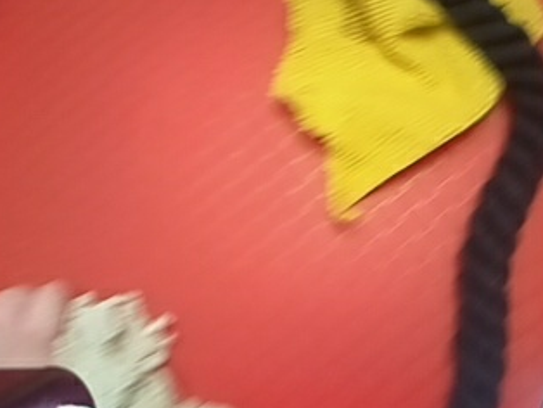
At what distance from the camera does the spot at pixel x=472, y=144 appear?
0.220 m
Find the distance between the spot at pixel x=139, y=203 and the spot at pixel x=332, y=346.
0.096 m
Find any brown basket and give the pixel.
I can't tell, because I don't see any brown basket.
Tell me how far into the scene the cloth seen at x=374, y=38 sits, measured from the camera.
0.223 m
